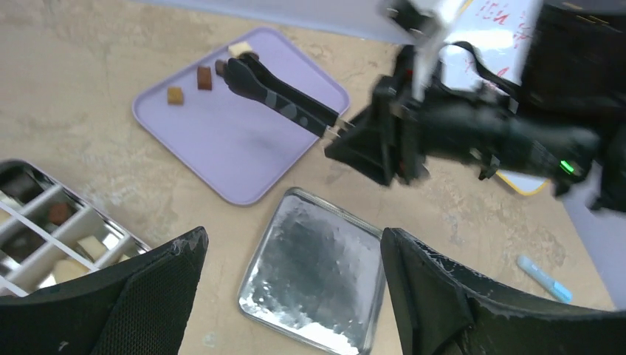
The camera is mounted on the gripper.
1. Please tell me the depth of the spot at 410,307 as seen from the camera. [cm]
12
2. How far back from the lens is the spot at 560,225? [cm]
67
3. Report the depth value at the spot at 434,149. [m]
0.24
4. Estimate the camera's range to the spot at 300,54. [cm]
59
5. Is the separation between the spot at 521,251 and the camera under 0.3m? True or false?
false
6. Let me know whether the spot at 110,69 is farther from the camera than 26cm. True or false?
true
